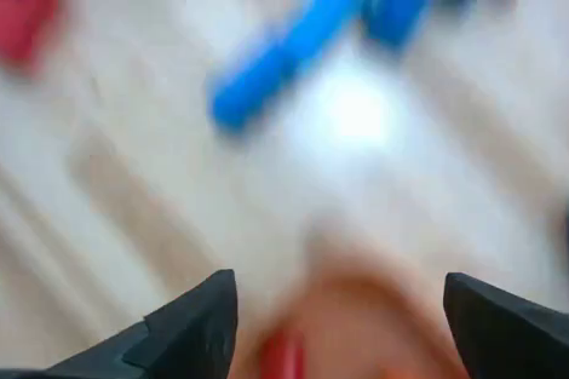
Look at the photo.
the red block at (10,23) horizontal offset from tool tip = 20.8cm left
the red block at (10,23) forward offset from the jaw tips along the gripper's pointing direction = 19.0cm
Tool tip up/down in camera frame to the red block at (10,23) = Up
